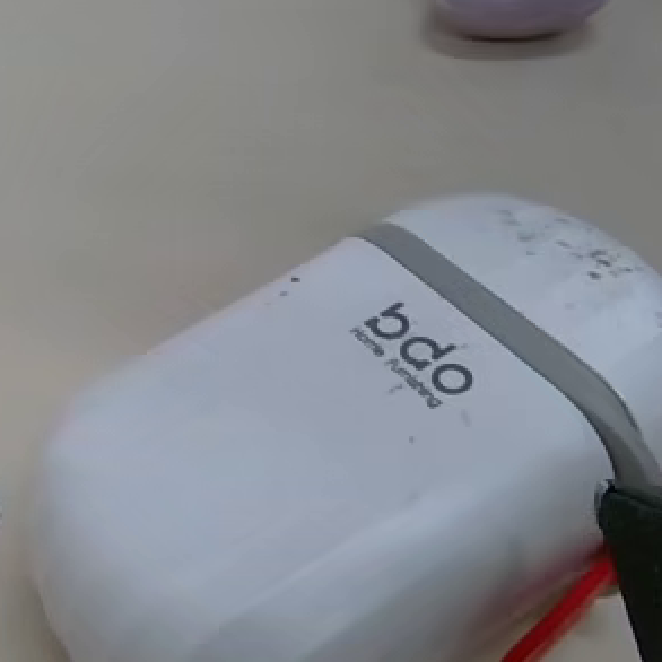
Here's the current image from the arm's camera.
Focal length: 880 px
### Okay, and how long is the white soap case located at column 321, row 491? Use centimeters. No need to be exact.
about 10 centimeters

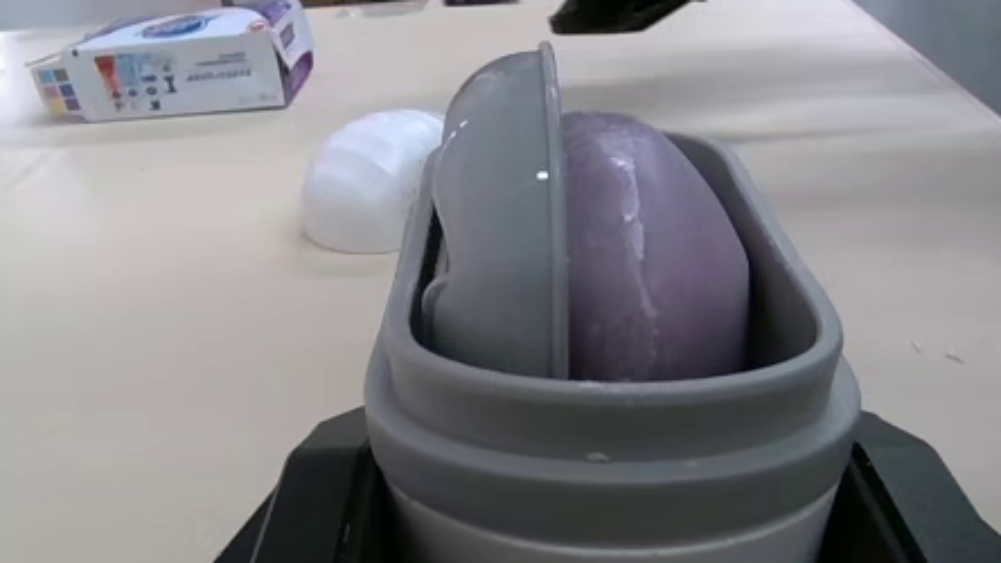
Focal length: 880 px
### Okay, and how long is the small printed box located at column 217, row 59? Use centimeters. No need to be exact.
about 13 centimeters

